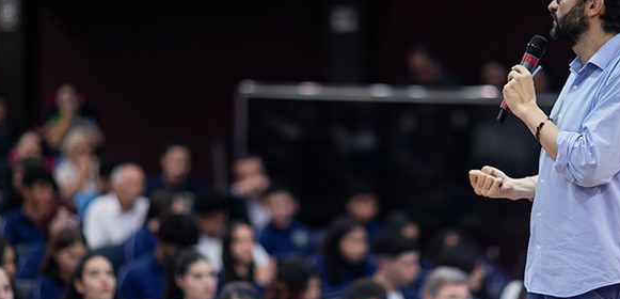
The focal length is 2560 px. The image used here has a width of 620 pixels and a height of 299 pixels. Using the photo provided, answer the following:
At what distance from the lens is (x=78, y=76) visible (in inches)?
937

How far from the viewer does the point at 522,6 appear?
485 inches

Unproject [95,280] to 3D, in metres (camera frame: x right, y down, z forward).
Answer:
(-0.81, 0.49, 9.67)

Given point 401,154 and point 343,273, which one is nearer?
point 343,273

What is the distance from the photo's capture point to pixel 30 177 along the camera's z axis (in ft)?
45.1

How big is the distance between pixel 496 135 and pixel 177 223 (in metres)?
3.23

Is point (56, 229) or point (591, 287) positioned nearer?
point (591, 287)

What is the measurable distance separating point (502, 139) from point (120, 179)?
2193 millimetres

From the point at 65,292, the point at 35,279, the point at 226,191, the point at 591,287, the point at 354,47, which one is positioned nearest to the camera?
the point at 591,287

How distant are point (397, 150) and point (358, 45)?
10.3 feet

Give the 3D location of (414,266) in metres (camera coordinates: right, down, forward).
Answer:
(0.52, 0.58, 12.79)

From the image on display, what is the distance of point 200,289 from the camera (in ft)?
33.7

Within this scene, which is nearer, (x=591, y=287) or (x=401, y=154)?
(x=591, y=287)

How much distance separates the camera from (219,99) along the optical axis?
71.8 ft

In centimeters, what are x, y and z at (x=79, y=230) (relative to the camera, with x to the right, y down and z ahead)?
(-104, 36, 1154)

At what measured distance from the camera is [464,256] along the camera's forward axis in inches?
487

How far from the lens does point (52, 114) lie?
21.4 m

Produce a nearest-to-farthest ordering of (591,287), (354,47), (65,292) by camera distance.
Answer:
(591,287) < (65,292) < (354,47)

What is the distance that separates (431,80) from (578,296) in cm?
1259

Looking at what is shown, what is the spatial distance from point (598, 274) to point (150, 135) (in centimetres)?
1830

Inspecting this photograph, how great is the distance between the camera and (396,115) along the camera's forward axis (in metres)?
16.2

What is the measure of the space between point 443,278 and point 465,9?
7197mm

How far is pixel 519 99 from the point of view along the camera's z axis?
480 cm
